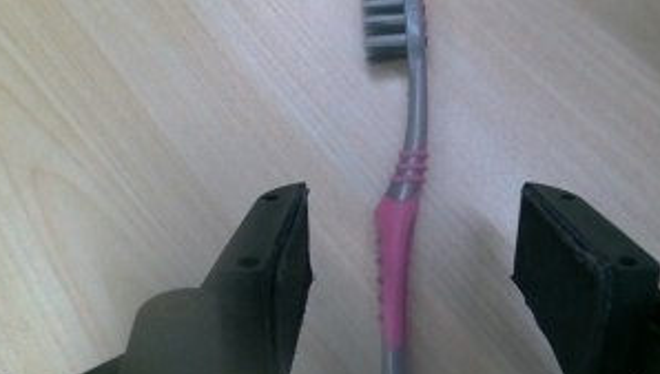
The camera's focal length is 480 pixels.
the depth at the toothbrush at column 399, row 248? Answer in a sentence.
Seen from the camera, the toothbrush at column 399, row 248 lies at a depth of 4.8 inches.
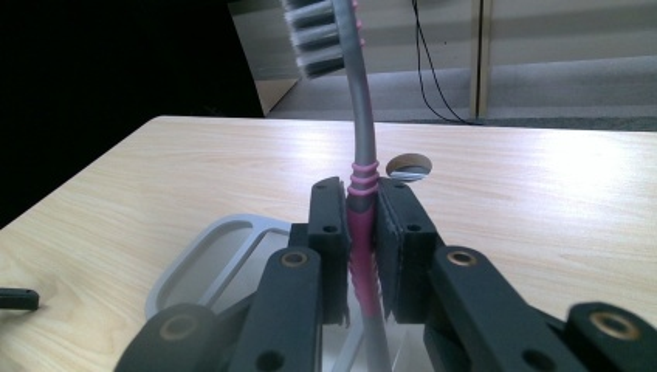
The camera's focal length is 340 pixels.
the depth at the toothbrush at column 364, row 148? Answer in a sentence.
Seen from the camera, the toothbrush at column 364, row 148 lies at a depth of 3.7 inches.
